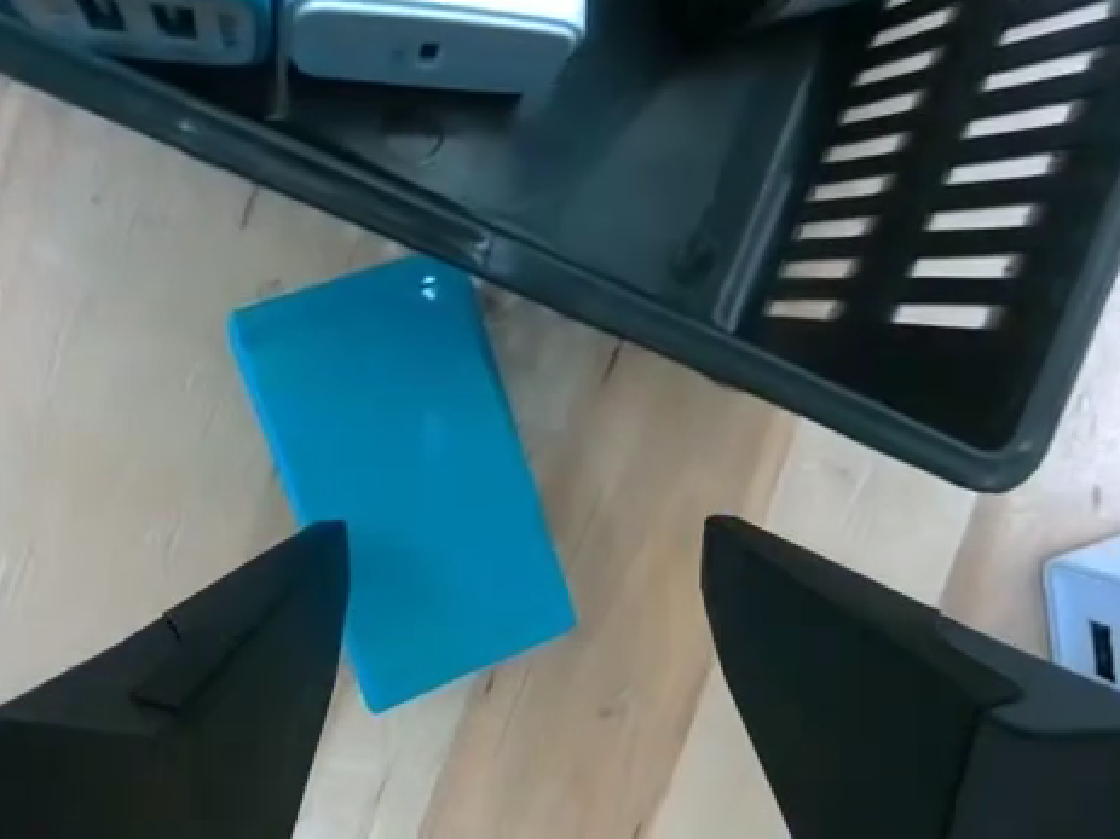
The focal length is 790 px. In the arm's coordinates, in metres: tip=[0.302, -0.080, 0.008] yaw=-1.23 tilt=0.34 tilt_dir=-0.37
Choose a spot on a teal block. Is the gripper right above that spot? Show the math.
Teal block: pixel (402, 501)
Spot straight below the gripper: (514, 532)
Offset right in the image ≈ -0.016 m
Offset up in the image ≈ 0.006 m
Image right, in the arm's axes = (cos(yaw), sin(yaw)) = (cos(-1.23), sin(-1.23)) = (0.334, -0.942)
Image up, in the arm's axes = (-sin(yaw), cos(yaw)) = (0.942, 0.334)
Move = offset right * image right + offset up * image up = -0.016 * (0.334, -0.942) + 0.006 * (0.942, 0.334) = (0.000, 0.017) m
Target = tip + move = (0.302, -0.080) + (0.000, 0.017) = (0.302, -0.063) m
Distance to move = sqrt(0.000^2 + 0.017^2) = 0.017 m
Lined up (within 0.02 m)? 0.017 < 0.02, so yes
